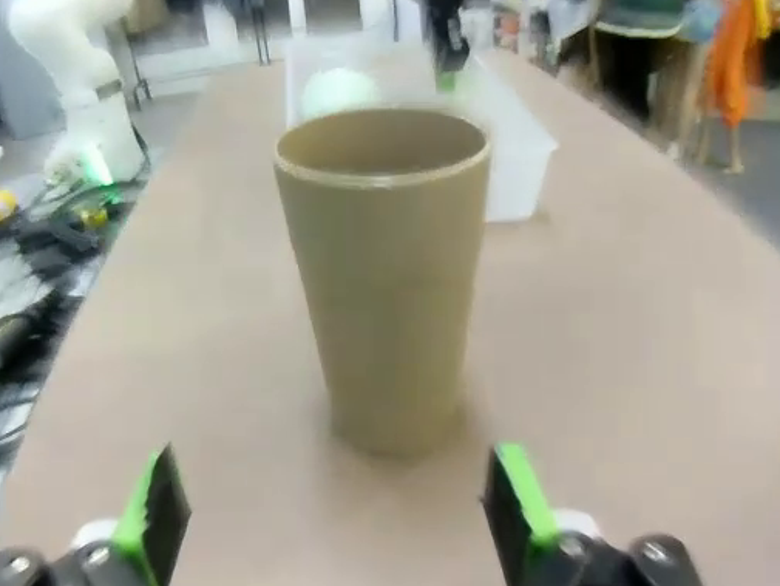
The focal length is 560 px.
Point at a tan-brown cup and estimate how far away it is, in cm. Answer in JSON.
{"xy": [380, 186], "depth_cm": 18.2}
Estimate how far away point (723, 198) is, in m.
2.093
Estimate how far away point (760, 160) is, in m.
2.406
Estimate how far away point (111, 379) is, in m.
0.345
